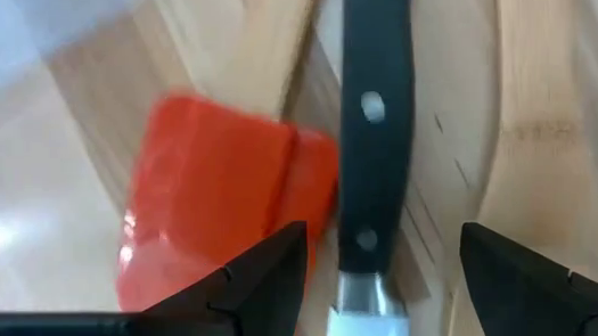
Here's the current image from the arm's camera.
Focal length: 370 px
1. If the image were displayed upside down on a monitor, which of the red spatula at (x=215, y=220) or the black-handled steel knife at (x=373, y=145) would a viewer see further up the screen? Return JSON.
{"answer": "the red spatula"}
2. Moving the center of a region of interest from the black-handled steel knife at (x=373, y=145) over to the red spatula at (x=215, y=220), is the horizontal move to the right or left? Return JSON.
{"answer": "left"}
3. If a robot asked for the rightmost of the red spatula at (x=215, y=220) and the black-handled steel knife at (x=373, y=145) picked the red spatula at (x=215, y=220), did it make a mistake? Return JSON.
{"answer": "yes"}
